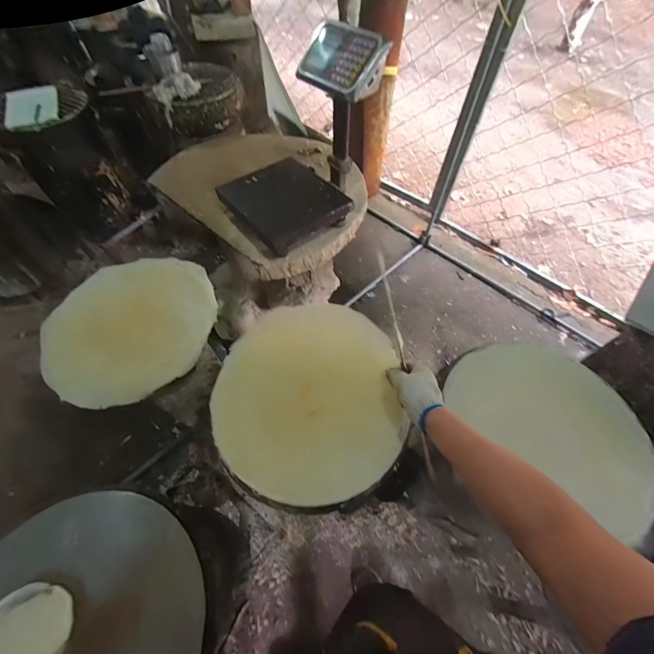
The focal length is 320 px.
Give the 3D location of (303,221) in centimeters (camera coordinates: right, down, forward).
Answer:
(-6.9, -31.3, 95.4)

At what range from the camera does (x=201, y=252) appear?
2.215m

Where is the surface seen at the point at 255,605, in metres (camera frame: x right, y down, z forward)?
(-0.247, 0.963, 1.107)

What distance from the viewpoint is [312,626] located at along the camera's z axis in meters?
1.085

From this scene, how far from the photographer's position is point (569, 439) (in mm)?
587

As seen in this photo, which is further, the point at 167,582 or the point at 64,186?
the point at 64,186

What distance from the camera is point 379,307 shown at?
189.0 cm

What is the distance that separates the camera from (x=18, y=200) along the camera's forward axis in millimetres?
1536

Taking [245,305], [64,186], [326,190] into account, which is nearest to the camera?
[326,190]

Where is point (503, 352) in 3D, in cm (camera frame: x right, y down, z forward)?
(35.0, 5.0, 63.7)

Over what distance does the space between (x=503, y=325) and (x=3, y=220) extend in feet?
8.250

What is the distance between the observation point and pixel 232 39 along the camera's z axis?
176.7 cm

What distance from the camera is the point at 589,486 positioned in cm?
55.7

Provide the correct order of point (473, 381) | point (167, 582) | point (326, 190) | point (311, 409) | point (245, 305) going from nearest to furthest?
point (167, 582), point (473, 381), point (311, 409), point (326, 190), point (245, 305)

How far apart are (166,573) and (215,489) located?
44.9cm

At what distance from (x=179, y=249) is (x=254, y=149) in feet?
3.582

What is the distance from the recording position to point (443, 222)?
2.281 meters

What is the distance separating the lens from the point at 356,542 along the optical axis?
1.203 m

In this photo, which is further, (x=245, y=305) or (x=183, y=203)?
(x=245, y=305)

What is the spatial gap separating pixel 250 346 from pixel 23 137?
1.618 meters

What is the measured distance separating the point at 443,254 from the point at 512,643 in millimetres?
1844

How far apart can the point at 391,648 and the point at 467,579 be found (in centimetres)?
102.8
